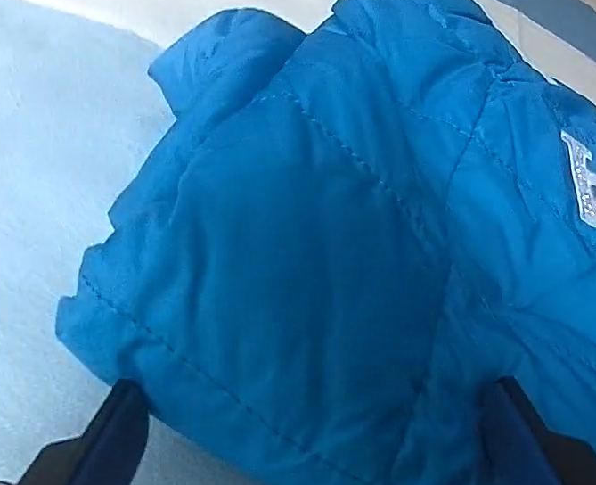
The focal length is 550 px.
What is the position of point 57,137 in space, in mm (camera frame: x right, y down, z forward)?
(-97, -42, 203)

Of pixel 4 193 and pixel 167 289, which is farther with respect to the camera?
pixel 4 193

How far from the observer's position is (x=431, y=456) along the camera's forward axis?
110 mm

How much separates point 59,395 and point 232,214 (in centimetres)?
7.7

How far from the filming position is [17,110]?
206mm

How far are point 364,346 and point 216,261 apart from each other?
0.119 ft

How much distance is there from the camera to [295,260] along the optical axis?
0.118 m

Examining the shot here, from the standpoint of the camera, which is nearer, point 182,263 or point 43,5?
point 182,263

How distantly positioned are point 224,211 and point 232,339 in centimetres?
2.8

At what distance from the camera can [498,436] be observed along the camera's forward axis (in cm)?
10.3

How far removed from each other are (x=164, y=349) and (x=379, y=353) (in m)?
0.046

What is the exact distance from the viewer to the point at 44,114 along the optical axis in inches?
8.24

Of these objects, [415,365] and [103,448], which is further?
[415,365]

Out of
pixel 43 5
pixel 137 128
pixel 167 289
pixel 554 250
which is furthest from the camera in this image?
pixel 43 5

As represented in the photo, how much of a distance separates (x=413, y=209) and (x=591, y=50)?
0.530m

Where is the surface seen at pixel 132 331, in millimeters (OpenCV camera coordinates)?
(-32, 17, 102)

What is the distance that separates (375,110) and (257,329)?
0.084 m

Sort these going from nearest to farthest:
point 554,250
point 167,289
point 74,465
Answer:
point 74,465
point 167,289
point 554,250

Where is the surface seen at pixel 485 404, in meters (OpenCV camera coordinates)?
(0.042, 0.036, 0.115)

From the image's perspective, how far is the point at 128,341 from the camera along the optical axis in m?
0.103

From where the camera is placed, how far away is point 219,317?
10.6 cm

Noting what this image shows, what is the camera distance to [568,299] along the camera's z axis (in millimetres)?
170

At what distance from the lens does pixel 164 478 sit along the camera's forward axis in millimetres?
134
